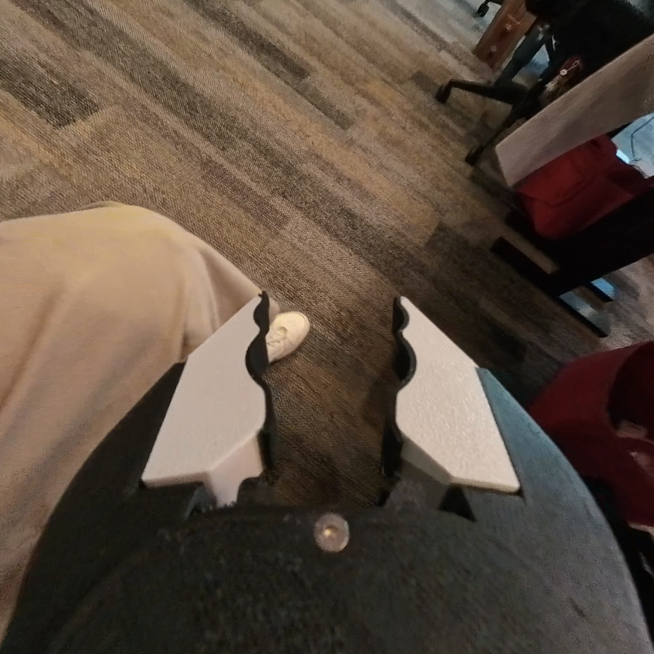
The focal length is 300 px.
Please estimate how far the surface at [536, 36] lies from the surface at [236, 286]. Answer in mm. 2285
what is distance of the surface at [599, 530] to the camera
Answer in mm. 54
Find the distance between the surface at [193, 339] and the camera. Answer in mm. 217
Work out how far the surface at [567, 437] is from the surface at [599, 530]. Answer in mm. 919
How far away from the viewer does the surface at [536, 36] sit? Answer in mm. 1540
